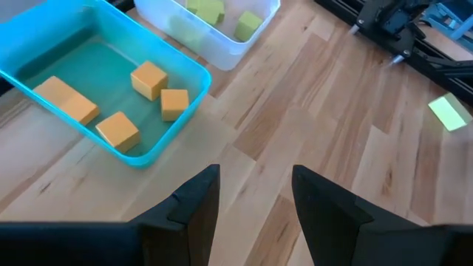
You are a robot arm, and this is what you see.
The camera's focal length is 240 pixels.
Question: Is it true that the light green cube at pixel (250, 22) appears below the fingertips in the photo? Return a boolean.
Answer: False.

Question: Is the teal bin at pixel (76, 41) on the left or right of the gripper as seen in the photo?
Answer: Left.

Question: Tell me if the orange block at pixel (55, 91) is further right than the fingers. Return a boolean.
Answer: False

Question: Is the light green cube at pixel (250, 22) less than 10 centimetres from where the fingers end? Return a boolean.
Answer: False

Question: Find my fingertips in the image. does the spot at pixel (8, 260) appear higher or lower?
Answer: Lower.

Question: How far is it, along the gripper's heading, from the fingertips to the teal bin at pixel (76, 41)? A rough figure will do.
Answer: Roughly 9 inches.

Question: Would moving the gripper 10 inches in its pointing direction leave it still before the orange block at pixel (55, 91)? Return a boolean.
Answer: False

